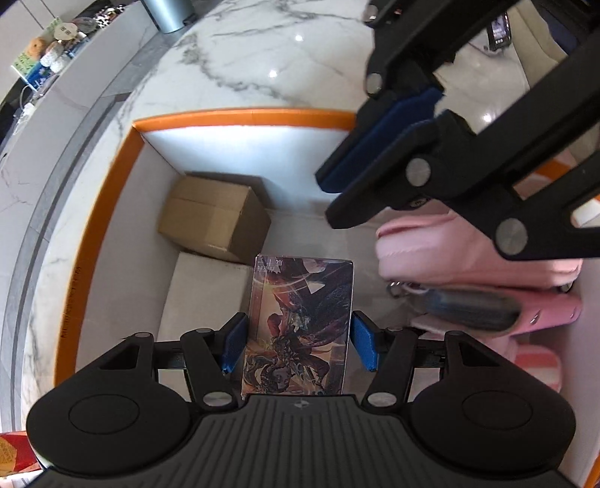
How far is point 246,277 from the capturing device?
18.5 cm

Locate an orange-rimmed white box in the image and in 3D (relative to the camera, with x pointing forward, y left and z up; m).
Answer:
(240,115), at (0.121, 0.029, 0.065)

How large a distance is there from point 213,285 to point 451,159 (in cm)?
16.6

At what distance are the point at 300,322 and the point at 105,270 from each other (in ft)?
0.378

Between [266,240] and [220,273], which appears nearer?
[220,273]

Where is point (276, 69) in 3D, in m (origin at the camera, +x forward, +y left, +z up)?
(0.288, 0.030, 0.219)

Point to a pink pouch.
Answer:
(468, 255)

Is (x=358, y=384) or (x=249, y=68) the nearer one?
(x=358, y=384)

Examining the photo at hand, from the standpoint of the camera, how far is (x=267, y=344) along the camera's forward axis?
136mm

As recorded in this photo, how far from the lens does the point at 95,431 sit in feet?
0.127

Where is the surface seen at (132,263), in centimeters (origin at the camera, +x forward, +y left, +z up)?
(15.3, 10.6, -0.8)

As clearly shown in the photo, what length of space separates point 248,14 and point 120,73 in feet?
4.446

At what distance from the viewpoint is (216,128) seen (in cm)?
13.3

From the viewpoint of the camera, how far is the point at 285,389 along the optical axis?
13.0cm

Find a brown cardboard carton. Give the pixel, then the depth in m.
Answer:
(215, 217), 0.167 m

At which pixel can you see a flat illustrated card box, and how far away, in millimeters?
(300, 319), 137 millimeters

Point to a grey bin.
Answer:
[168, 13]

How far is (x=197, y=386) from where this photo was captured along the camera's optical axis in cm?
6.4

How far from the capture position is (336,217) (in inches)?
4.12

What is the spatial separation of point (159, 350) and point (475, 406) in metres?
0.097

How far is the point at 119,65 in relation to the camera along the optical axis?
1099mm

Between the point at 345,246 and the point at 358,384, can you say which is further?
the point at 345,246
